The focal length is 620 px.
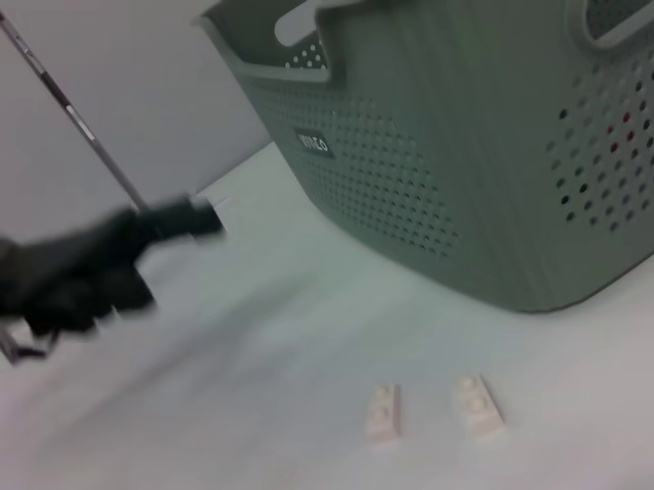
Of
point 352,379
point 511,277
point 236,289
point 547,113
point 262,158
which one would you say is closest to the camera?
point 547,113

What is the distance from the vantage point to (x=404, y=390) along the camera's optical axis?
0.35 m

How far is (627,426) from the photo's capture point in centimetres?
26.8

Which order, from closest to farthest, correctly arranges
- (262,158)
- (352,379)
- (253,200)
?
(352,379)
(253,200)
(262,158)

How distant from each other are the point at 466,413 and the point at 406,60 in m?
0.17

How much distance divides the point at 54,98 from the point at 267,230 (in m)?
0.32

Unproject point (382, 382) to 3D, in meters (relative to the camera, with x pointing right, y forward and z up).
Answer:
(0.029, 0.361, -0.079)

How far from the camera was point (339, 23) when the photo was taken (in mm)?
282

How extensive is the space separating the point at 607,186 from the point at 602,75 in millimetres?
56

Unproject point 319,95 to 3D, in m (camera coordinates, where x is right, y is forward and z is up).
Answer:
(-0.008, 0.358, 0.088)

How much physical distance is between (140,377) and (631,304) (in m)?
0.36

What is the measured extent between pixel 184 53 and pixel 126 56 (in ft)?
0.22

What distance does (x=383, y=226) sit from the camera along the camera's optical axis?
0.41 meters

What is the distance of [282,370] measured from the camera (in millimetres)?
416

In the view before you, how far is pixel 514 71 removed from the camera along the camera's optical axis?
25.8cm

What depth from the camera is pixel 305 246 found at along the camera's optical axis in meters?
0.54

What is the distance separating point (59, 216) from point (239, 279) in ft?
1.08

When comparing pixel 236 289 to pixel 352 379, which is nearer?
pixel 352 379

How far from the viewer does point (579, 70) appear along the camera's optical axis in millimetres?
268

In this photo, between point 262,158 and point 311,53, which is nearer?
point 311,53

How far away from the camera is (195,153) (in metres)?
0.80

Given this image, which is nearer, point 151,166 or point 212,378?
point 212,378

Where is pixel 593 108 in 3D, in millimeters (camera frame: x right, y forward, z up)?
(116, 280, 62)
